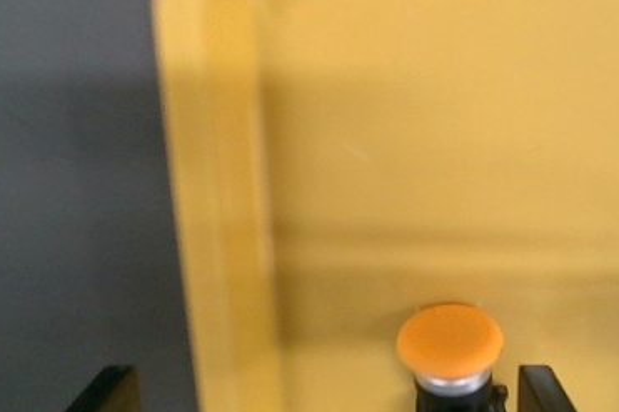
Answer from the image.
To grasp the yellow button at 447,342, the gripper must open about 0.039m.
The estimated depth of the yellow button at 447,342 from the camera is 0.239m.
